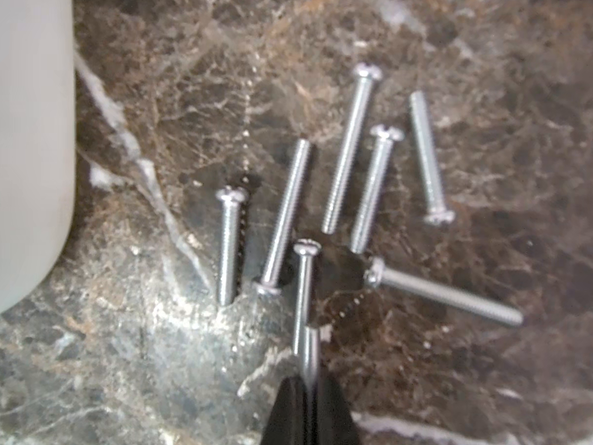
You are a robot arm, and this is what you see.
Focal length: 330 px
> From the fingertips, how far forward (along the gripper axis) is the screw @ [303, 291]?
Roughly 0.015 m
